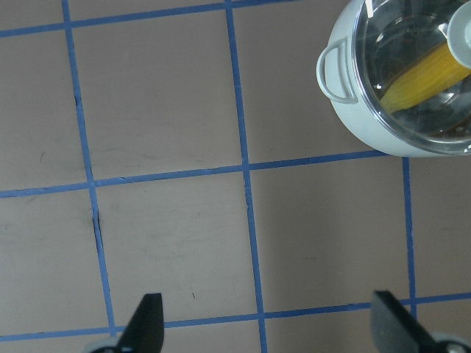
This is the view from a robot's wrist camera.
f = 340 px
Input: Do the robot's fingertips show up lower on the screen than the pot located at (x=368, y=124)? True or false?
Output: True.
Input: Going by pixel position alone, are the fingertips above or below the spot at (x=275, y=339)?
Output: Above.
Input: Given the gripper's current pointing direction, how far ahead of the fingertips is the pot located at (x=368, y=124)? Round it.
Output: Approx. 26 centimeters.
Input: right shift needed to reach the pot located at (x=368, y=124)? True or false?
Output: True.
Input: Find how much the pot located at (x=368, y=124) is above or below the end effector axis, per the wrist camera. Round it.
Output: 9 centimeters up.
